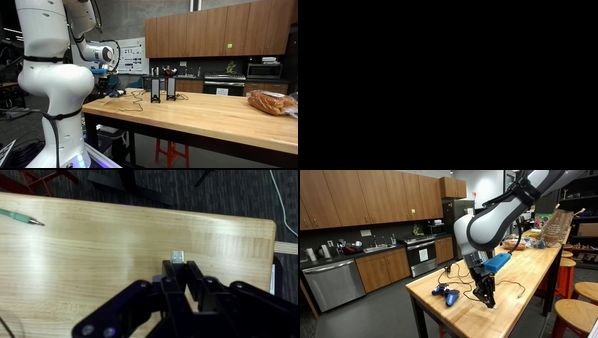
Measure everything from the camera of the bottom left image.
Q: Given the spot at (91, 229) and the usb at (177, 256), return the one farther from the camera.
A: I'd go with the spot at (91, 229).
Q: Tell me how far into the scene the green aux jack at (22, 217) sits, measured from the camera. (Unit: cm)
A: Its depth is about 20.8 cm.
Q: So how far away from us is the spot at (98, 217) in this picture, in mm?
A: I'd say 216 mm.
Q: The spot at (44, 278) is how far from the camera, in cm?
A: The spot at (44, 278) sits about 21.8 cm away.
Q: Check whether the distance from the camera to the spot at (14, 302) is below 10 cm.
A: No
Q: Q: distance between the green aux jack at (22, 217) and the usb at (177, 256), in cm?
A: About 19.3 cm, straight-line.
